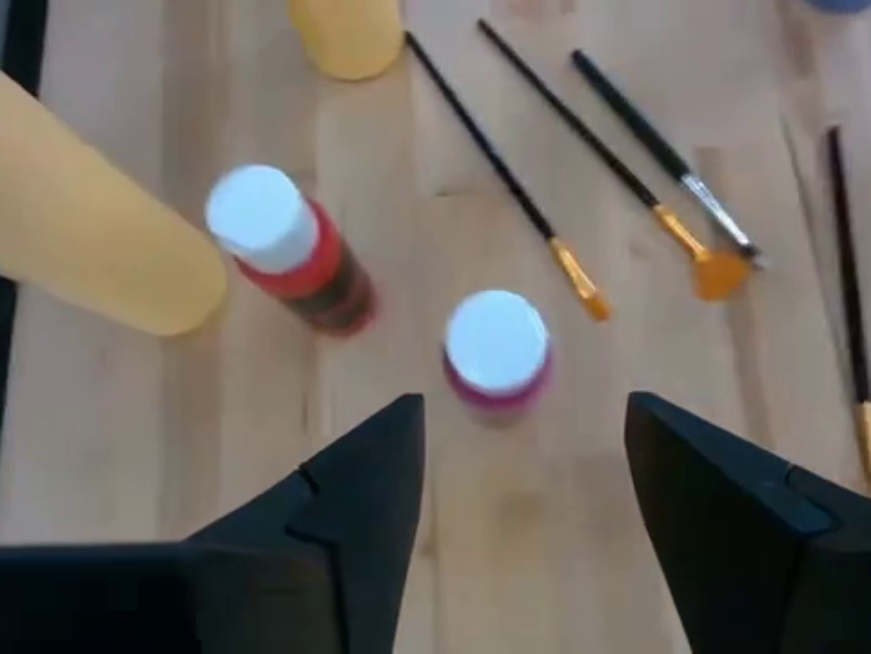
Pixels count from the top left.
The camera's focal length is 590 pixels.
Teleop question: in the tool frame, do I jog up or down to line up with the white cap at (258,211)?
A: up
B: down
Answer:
A: up
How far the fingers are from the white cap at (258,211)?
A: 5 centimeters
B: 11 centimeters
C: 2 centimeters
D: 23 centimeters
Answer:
B: 11 centimeters
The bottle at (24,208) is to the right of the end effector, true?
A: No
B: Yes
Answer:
A: No
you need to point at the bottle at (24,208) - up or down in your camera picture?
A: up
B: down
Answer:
A: up
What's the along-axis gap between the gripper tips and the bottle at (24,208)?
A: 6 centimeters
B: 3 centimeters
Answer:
A: 6 centimeters
